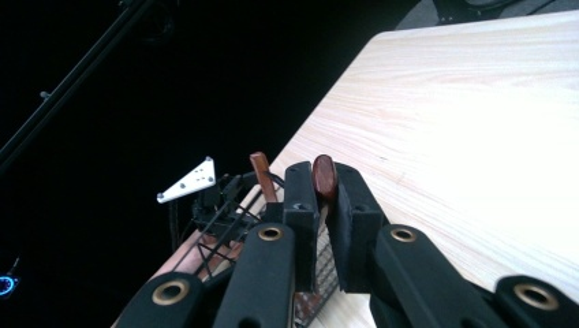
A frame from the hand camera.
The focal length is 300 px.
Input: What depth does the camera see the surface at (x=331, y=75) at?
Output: approximately 1.237 m
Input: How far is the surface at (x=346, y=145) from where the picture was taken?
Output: approximately 0.475 m
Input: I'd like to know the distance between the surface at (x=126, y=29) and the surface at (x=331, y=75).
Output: approximately 0.756 m
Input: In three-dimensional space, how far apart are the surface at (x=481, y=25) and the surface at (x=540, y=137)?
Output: approximately 0.230 m
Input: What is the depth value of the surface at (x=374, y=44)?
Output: approximately 0.594 m
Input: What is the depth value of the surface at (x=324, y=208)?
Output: approximately 0.096 m
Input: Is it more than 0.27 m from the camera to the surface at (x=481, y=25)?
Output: yes
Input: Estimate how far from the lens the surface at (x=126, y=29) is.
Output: approximately 0.818 m
